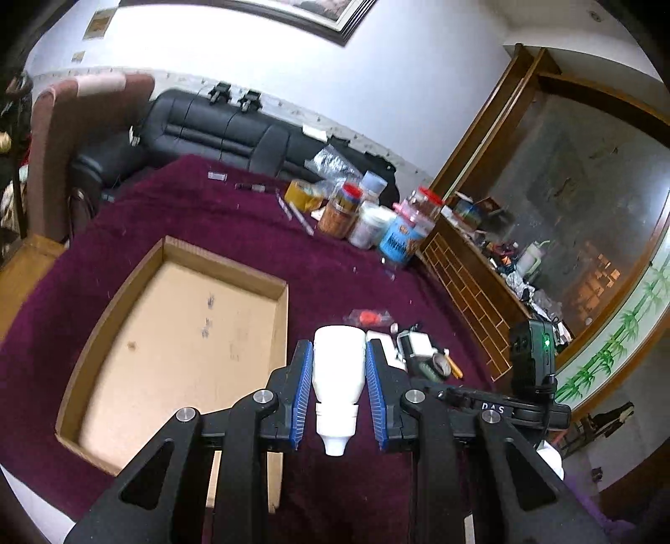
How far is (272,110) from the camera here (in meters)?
1.389

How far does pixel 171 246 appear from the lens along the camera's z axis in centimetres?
30.7

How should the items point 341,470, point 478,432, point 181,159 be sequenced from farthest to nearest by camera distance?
point 181,159 → point 341,470 → point 478,432

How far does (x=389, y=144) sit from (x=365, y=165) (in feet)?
0.994

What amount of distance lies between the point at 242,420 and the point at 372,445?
276 mm

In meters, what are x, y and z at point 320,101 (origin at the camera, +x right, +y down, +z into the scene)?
(-0.109, -1.209, 1.404)

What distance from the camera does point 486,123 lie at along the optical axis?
1338 millimetres

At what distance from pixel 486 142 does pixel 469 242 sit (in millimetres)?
756

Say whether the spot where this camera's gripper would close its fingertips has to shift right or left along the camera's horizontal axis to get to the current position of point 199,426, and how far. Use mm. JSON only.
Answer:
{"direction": "left", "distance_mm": 43}

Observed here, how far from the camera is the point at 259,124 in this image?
126.9cm

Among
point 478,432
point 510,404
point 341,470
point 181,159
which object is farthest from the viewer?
point 181,159

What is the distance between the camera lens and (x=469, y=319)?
3.761 ft

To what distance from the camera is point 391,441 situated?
0.065m

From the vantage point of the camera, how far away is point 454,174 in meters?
1.601

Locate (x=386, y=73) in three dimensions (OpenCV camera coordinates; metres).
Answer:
(0.341, -1.435, 1.304)

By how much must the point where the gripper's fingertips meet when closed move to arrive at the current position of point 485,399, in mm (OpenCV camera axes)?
(128, 66, 47)

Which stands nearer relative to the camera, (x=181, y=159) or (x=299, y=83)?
(x=181, y=159)

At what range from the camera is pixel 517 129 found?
1.164 m

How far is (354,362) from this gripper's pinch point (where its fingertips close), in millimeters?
22

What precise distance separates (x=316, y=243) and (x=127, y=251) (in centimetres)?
39.7

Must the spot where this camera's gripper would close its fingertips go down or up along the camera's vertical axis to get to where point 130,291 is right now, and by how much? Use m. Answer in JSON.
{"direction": "up", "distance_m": 0.024}

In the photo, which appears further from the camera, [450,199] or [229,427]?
[450,199]

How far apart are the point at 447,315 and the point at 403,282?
0.494ft

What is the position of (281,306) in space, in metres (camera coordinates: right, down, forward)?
(-0.076, 0.033, 0.349)

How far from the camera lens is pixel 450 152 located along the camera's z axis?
1.753 m

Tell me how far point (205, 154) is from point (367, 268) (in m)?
1.241

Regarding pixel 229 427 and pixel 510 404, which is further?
pixel 510 404
